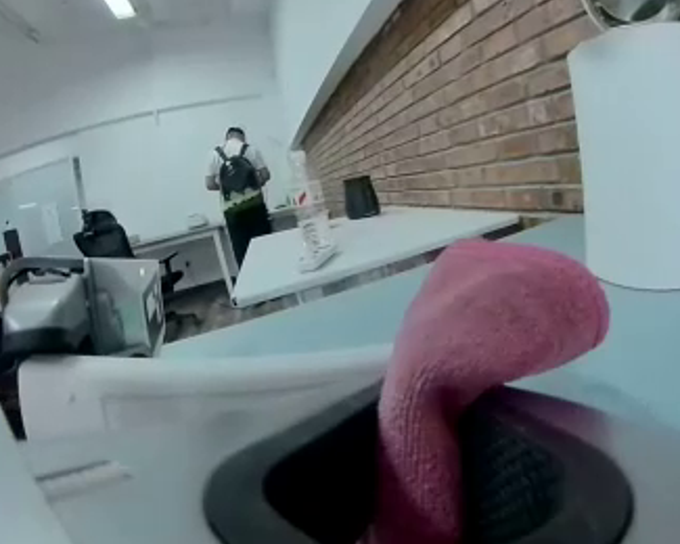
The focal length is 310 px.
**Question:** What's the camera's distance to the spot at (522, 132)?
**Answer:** 530 millimetres or so.

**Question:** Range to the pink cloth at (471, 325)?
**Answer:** It's roughly 86 millimetres from the lens.

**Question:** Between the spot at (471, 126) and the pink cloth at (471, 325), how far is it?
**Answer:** Roughly 760 millimetres.

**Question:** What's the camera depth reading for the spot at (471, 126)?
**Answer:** The spot at (471, 126) sits about 683 millimetres away.

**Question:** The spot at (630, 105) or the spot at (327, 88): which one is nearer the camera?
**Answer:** The spot at (630, 105) is the nearer one.

